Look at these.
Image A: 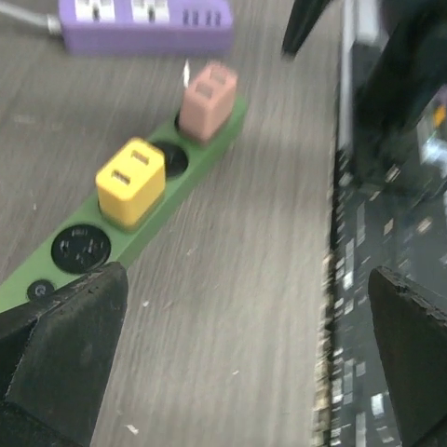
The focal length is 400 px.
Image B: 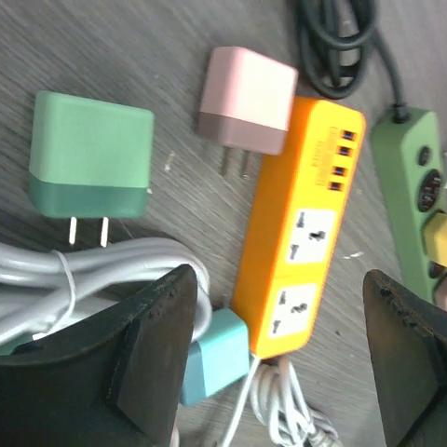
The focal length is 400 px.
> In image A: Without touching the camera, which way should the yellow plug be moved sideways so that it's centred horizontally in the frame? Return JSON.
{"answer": "right"}
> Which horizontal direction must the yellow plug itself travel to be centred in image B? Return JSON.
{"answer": "left"}
